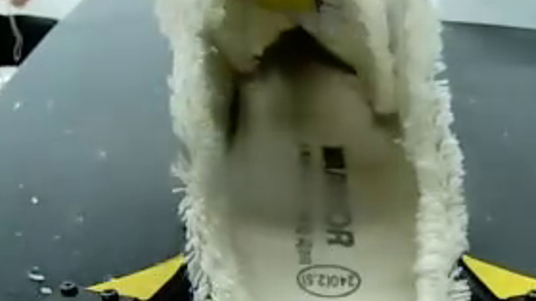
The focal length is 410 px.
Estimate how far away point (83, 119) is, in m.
0.201
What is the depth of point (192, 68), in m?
0.108
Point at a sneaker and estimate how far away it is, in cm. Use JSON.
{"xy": [322, 206], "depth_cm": 13.2}
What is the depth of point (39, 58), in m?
0.267
